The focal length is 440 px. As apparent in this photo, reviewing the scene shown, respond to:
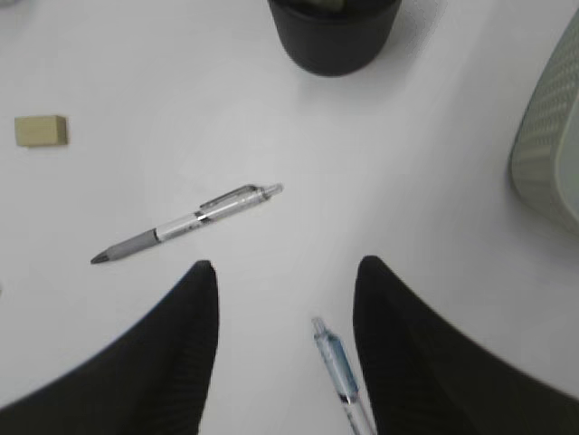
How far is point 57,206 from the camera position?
0.33m

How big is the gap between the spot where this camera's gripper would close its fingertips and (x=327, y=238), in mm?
191

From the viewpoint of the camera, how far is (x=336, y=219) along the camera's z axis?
30.9 cm

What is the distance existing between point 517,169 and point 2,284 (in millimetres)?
369

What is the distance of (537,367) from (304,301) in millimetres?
163

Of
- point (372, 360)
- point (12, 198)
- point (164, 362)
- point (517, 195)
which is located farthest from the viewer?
point (12, 198)

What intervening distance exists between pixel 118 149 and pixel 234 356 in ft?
0.56

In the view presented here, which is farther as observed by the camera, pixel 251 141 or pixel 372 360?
pixel 251 141

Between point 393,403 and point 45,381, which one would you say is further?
point 45,381

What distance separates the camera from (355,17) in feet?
0.75

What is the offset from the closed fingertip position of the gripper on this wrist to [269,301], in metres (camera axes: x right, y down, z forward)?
(-0.015, 0.046, 0.195)

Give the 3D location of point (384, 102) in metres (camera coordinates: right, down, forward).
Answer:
(0.063, -0.066, 0.302)

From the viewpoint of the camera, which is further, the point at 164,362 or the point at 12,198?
the point at 12,198

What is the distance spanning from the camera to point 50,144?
0.32 m

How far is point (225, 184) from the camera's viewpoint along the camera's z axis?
1.033ft

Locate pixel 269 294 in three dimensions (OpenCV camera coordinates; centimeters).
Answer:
(-1.6, 6.6, 31.6)

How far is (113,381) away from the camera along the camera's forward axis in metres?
0.07

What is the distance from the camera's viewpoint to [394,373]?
86mm

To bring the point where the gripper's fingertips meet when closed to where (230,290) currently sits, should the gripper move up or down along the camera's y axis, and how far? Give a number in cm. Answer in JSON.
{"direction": "down", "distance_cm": 3.9}

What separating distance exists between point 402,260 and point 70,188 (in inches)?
9.60

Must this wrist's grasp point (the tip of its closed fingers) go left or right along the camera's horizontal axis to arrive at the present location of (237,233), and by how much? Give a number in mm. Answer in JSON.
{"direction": "left", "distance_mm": 37}

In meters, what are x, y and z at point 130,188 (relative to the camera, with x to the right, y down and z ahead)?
(-0.116, -0.009, 0.321)

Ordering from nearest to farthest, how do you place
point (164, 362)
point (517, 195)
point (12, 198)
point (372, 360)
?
point (164, 362) → point (372, 360) → point (517, 195) → point (12, 198)

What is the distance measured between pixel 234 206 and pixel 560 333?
23.7cm

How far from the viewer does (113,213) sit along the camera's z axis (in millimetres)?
324

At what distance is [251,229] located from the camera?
0.32 metres

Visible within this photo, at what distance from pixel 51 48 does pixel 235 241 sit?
19.2cm
